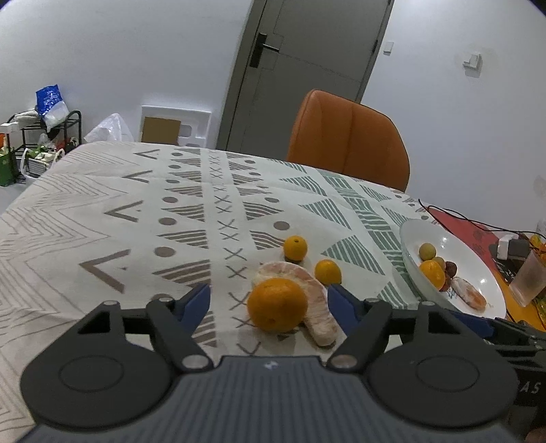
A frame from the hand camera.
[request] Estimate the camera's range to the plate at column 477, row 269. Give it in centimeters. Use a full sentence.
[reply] The plate at column 477, row 269 is at a depth of 30.4 centimeters.
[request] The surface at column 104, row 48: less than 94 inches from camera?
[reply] Yep.
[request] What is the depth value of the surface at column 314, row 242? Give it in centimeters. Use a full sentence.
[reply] The camera is separated from the surface at column 314, row 242 by 28.3 centimeters.
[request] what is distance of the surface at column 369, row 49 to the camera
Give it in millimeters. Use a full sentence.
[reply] The z-distance from the camera to the surface at column 369, row 49 is 1327 millimeters.
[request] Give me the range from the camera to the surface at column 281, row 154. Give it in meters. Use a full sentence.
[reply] From the lens, the surface at column 281, row 154 is about 1.715 meters away.
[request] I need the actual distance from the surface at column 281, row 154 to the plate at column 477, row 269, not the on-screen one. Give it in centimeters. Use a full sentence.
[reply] A string stretched from the surface at column 281, row 154 to the plate at column 477, row 269 would measure 154.7 centimeters.
